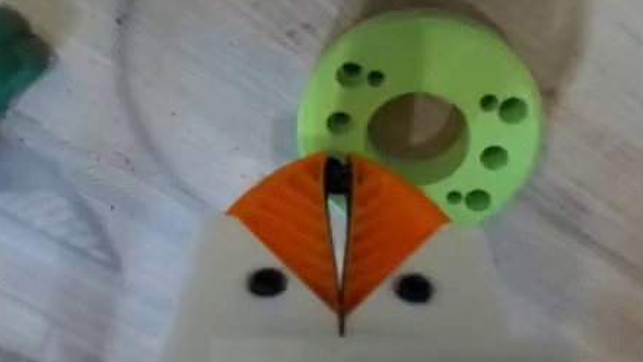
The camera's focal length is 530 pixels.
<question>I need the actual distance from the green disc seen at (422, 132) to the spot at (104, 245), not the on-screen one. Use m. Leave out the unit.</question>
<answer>0.161</answer>
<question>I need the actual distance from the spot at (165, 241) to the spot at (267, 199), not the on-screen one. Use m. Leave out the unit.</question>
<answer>0.103</answer>
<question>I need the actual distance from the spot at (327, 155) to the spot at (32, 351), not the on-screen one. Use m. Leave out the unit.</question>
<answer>0.226</answer>
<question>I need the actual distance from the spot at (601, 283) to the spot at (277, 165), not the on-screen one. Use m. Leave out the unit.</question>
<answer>0.154</answer>
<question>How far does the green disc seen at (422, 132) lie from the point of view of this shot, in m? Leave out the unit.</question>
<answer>0.208</answer>
